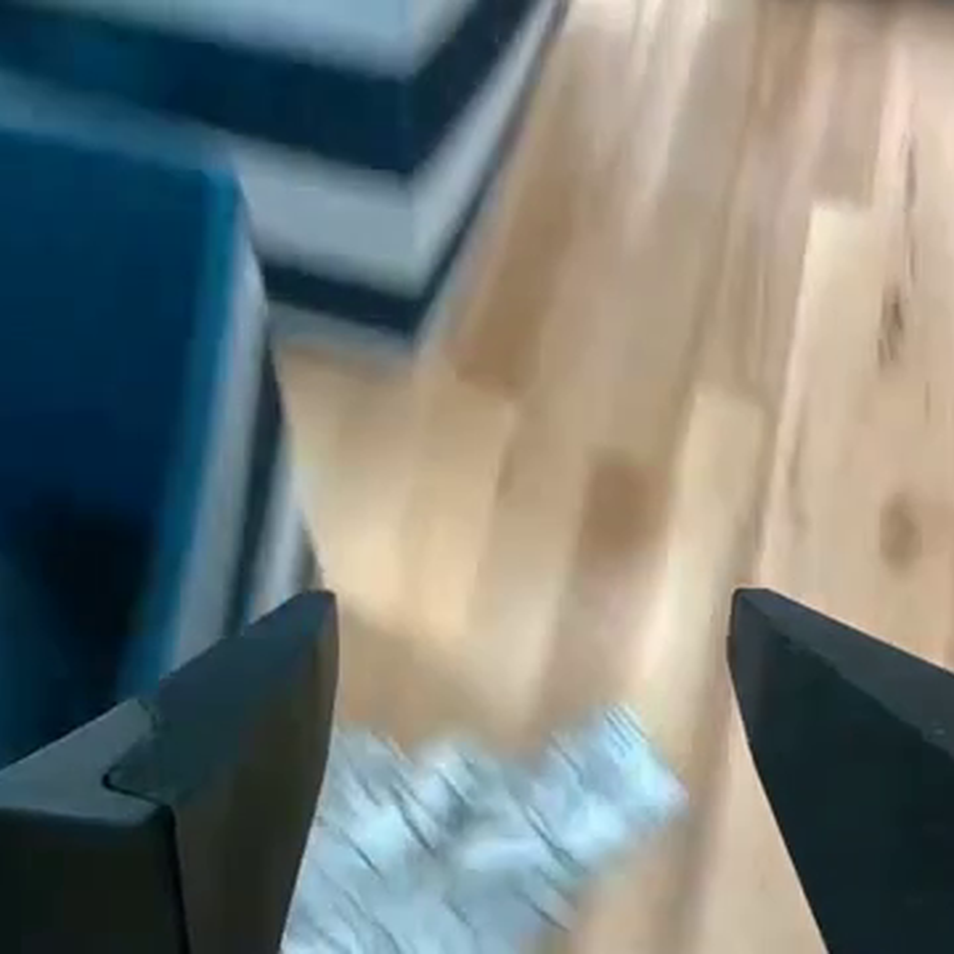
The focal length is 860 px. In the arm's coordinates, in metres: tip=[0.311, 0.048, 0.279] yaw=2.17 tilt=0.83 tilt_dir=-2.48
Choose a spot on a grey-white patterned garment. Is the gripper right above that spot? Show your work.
Grey-white patterned garment: at (483, 822)
Where the gripper would land: (538, 840)
Offset right in the image: about -0.024 m
Offset up in the image: about 0.008 m
Image right, in the arm's axes = (cos(yaw), sin(yaw)) = (cos(2.17), sin(2.17)) = (-0.564, 0.826)
Image up, in the arm's axes = (-sin(yaw), cos(yaw)) = (-0.826, -0.564)
Move = offset right * image right + offset up * image up = -0.024 * (-0.564, 0.826) + 0.008 * (-0.826, -0.564) = (0.007, -0.024) m
New position = tip + move = (0.311, 0.048) + (0.007, -0.024) = (0.318, 0.024) m
Length of the move = sqrt(0.007^2 + (-0.024)^2) = 0.025 m
Lined up (within 0.02 m)? 0.025 >= 0.02, so no
